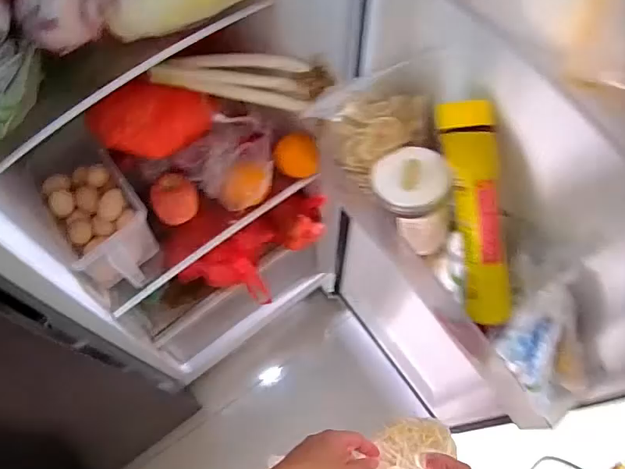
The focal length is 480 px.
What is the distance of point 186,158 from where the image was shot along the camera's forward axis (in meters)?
0.807

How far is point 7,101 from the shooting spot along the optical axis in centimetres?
45.6

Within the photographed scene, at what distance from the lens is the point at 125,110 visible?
0.696 metres

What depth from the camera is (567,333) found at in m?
0.426

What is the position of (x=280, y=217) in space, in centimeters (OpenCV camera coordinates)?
(-6.2, -3.4, 94.6)

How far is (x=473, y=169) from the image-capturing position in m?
0.445

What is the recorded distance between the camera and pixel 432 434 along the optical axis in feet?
1.970

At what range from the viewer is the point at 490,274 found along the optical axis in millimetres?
447

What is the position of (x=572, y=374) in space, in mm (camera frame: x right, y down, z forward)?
(273, 135, 434)

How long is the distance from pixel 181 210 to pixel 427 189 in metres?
0.441

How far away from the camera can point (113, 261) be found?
66.2 cm

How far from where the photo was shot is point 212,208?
91.2cm

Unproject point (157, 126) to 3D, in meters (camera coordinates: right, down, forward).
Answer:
(-0.242, -0.177, 0.724)
